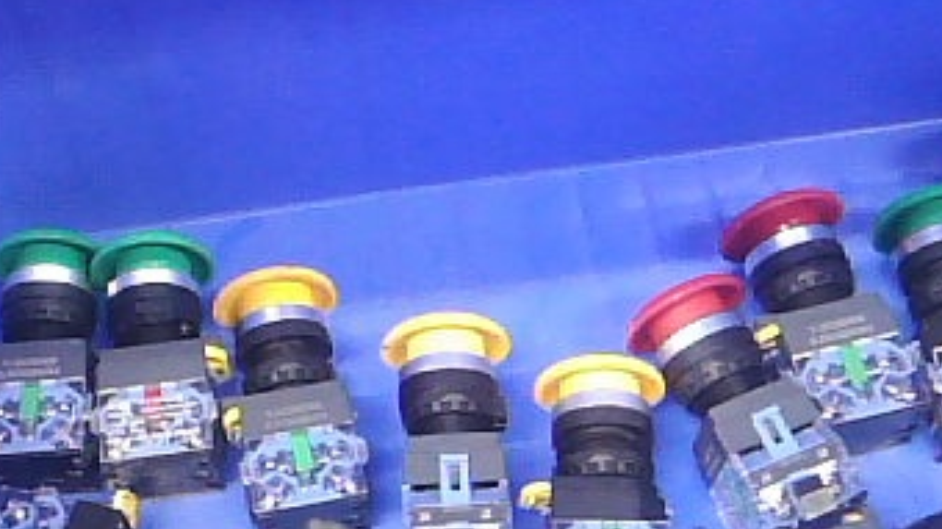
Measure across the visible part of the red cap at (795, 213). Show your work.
Actual size ≈ 3.7 cm
Edge pixels: (721, 242), (840, 196)
Apparent size = sqrt((840 - 721)^2 + (242 - 196)^2) = 128 px
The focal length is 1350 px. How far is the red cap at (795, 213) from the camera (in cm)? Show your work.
Depth = focal length * actual size / apparent size = 1350 * 3.7 / 128 = 39.0 cm
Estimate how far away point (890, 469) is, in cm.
39.6
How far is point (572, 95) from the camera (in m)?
0.432
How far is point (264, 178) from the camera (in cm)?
44.6
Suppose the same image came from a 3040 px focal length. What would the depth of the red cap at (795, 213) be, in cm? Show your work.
Depth = focal length * actual size / apparent size = 3040 * 3.7 / 128 = 87.9 cm
